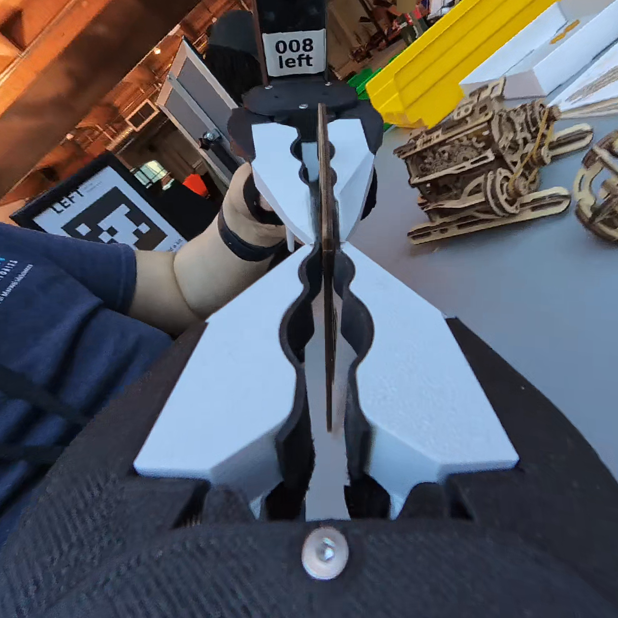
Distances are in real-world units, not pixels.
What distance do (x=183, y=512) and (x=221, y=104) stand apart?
2.957ft

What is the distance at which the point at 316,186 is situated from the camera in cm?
17.8

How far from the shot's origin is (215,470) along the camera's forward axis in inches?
2.65

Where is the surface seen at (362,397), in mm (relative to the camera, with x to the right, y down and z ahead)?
(11, 16, 77)

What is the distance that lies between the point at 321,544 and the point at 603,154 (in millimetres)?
213

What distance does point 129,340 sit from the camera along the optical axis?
365mm

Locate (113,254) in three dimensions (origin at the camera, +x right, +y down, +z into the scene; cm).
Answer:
(-21.4, -6.4, 45.2)

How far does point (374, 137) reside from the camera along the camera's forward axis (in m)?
0.209

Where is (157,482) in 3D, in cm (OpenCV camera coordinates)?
(-2.3, 2.7, 6.7)

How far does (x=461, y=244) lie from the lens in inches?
12.00

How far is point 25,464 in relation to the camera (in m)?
0.252

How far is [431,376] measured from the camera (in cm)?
8.0

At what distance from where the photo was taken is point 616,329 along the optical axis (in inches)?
6.66

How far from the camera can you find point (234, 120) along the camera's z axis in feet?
0.757
